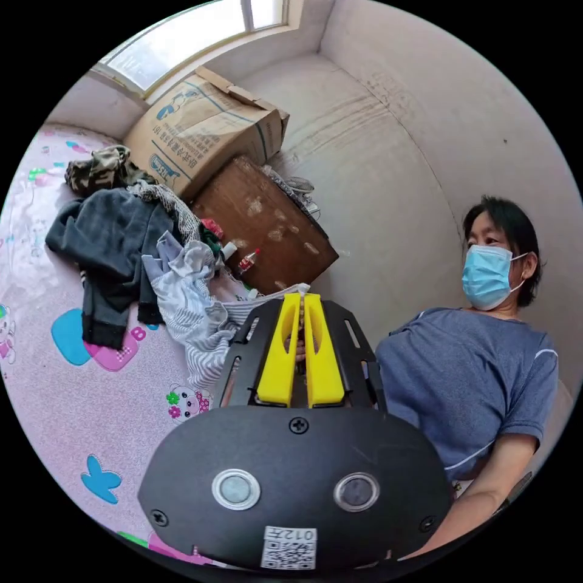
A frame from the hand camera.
Would you say pixel (254, 263) lies more than 70 centimeters from where the camera is?
1) Yes 2) No

1)

Now determine: pixel (154, 228) or pixel (390, 321), which is farther from the camera?
1) pixel (390, 321) 2) pixel (154, 228)

1)

distance camera pixel (265, 271)
1) 124 centimeters 2) 58 centimeters

1)

